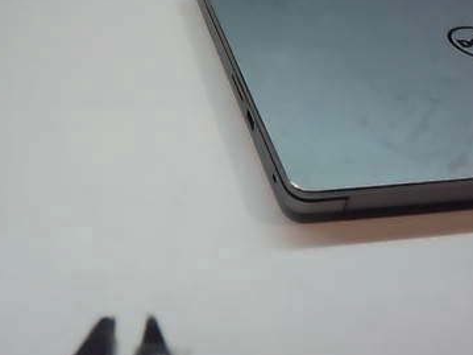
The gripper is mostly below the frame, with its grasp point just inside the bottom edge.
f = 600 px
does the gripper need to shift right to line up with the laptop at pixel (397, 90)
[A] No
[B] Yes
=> [B] Yes
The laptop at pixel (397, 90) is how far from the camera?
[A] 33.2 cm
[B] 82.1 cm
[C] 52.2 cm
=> [A] 33.2 cm
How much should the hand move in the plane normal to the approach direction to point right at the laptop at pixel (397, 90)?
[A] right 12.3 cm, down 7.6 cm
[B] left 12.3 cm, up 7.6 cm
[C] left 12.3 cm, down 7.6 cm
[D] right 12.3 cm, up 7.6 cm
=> [A] right 12.3 cm, down 7.6 cm
